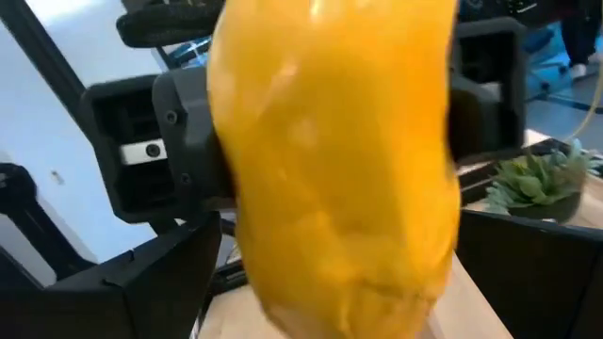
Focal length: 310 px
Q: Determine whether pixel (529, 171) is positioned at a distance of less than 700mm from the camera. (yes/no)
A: Yes
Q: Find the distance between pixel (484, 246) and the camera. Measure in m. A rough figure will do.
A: 0.09m
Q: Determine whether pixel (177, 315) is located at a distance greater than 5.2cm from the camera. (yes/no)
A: Yes
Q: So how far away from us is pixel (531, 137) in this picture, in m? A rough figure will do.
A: 0.61m
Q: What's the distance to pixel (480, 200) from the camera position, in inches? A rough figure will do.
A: 21in
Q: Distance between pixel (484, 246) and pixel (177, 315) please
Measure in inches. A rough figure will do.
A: 3in
